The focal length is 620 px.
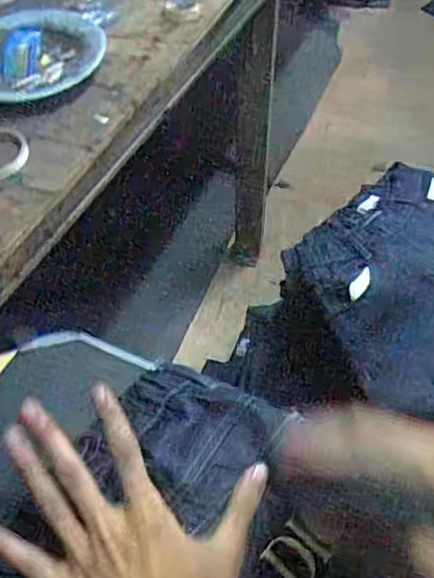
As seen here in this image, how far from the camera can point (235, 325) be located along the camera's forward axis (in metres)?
1.69

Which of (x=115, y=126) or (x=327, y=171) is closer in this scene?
(x=115, y=126)

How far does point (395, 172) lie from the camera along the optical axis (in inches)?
42.27

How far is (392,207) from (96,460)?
0.69 m

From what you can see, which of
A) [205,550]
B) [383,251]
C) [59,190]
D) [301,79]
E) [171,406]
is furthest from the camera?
[301,79]

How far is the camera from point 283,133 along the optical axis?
1.90 metres

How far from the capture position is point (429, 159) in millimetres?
2093

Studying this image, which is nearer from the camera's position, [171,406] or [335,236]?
[171,406]

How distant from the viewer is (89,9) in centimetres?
92.9

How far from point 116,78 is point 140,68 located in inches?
2.78

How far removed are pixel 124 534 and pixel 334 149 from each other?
5.846 feet

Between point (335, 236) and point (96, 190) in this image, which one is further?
point (335, 236)

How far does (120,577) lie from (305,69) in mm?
1550

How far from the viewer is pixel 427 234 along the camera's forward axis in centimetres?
92.8

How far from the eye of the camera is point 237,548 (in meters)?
0.38

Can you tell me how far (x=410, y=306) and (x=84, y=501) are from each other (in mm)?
650

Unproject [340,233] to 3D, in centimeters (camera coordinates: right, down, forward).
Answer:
(19.0, -8.5, 96.4)

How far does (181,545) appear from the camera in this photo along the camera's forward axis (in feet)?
1.22

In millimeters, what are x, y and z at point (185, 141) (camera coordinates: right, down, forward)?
(-70, -325, 1394)

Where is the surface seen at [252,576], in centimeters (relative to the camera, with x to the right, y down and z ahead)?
(2.3, 18.9, 39.5)

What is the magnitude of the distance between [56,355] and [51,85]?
0.45 metres

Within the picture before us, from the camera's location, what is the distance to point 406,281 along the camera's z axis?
0.90m

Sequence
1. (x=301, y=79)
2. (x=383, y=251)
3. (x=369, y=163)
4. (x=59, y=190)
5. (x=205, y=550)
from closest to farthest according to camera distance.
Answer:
1. (x=205, y=550)
2. (x=59, y=190)
3. (x=383, y=251)
4. (x=301, y=79)
5. (x=369, y=163)
